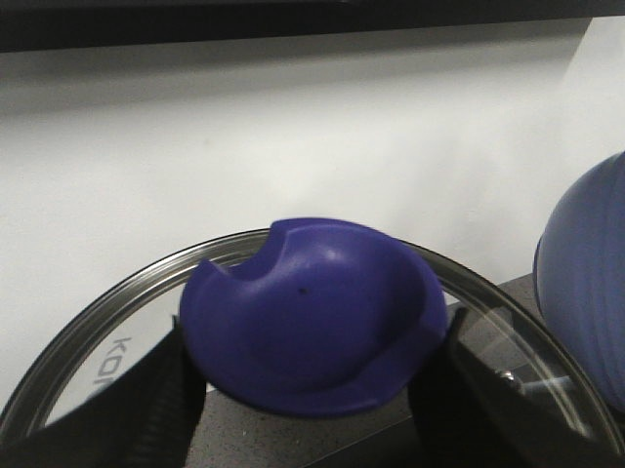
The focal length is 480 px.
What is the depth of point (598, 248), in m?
0.234
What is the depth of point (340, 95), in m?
0.353
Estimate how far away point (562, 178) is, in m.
0.530
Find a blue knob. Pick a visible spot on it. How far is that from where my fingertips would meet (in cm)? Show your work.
Where the fingertips would meet: at (311, 351), depth ≈ 11.6 cm
Blue knob: at (317, 327), depth ≈ 10.5 cm
Ahead = object depth − fingertip depth = 10.5 − 11.6 = -1.1 cm
Right of the fingertips ≈ 0.1 cm
Down from the fingertips ≈ -0.8 cm
Distance = √(ahead² + right² + down²) = √((-1.1)² + 0.1² + (-0.8)²) = 1.4 cm
